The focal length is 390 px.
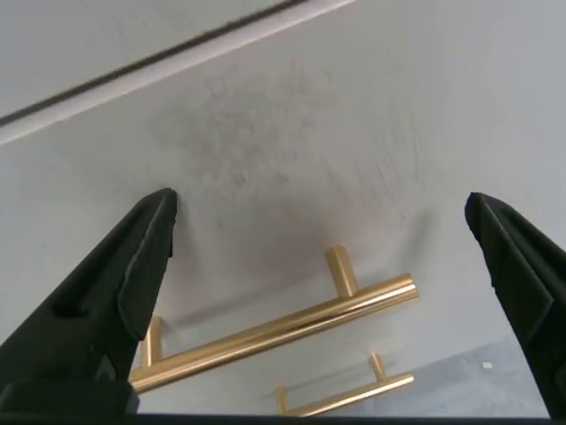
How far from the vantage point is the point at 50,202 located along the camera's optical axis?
0.139 m

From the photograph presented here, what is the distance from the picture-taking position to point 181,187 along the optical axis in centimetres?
14.6

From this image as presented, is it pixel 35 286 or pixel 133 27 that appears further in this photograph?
pixel 35 286

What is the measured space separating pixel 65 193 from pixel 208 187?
0.160 ft

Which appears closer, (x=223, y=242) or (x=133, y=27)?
(x=133, y=27)

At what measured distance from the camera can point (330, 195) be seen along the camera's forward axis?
16.3cm

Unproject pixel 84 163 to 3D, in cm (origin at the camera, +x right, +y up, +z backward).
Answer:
(-6.6, 1.6, -13.1)

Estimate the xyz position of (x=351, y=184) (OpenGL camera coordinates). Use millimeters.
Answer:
(28, 12, -160)

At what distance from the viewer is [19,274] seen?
15.8 cm

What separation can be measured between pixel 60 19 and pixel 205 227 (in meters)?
0.085

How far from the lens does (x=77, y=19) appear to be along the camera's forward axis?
0.101 metres

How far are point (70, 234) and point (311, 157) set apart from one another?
9.6 cm

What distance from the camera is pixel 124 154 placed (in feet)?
0.434

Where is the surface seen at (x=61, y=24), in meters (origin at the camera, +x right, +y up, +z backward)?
(-0.057, 0.048, -0.101)

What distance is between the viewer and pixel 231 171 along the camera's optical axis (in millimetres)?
146

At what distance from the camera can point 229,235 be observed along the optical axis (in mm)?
166

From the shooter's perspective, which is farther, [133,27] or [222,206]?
[222,206]

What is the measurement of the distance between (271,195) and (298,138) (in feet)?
0.089

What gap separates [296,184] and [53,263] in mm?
101

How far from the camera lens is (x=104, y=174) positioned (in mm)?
136
